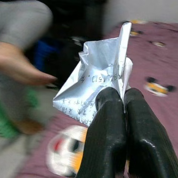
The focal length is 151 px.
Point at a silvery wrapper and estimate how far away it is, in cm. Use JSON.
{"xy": [98, 71], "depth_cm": 12.9}
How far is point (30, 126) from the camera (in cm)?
93.8
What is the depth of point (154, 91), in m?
0.629
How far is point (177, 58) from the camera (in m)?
0.862
